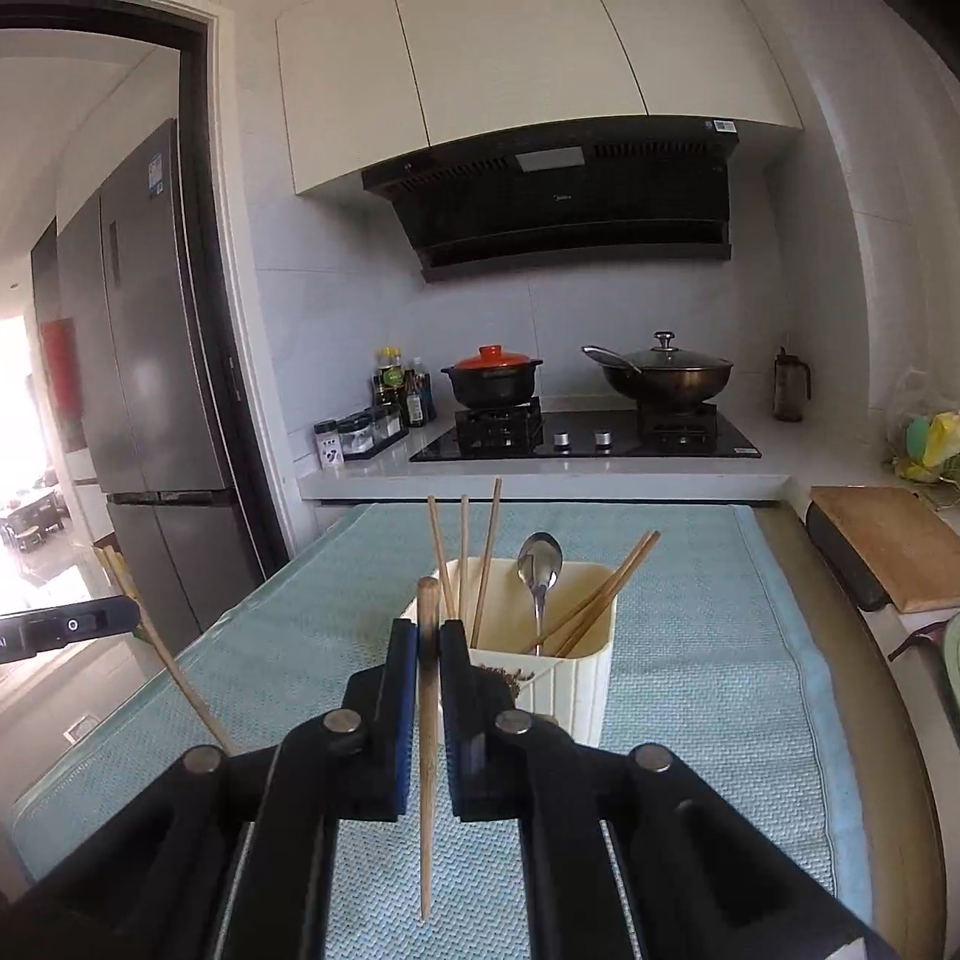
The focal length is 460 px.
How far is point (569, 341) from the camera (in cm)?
119.3
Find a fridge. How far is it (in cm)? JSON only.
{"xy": [163, 448], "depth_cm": 111.9}
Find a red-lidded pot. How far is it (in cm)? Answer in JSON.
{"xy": [495, 378], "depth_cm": 99.6}
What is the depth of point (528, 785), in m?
0.063
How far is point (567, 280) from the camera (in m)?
1.121
